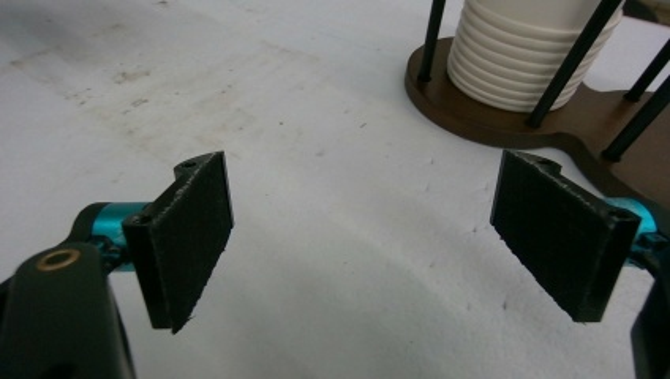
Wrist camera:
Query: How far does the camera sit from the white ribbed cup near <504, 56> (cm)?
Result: 16.3
